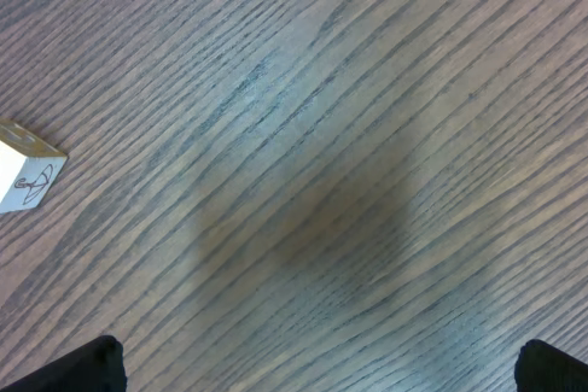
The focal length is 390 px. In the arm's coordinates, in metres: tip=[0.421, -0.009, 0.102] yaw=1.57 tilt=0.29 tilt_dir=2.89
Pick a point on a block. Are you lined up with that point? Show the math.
Block: pixel (4, 164)
Going straight down, the gripper lands at: (314, 252)
Gap right in the image: about -0.128 m
Gap up in the image: about 0.045 m
Image right, in the arm's axes = (cos(yaw), sin(yaw)) = (cos(1.57), sin(1.57)) = (0.001, 1.000)
Image up, in the arm's axes = (-sin(yaw), cos(yaw)) = (-1.000, 0.001)
Move = gap right * image right + gap up * image up = -0.128 * (0.001, 1.000) + 0.045 * (-1.000, 0.001) = (-0.045, -0.128) m
Goal = tip + move = (0.421, -0.009) + (-0.045, -0.128) = (0.376, -0.137) m
Distance to move = sqrt((-0.045)^2 + (-0.128)^2) = 0.136 m
Lined up (within 0.02 m)? 0.136 >= 0.02, so no
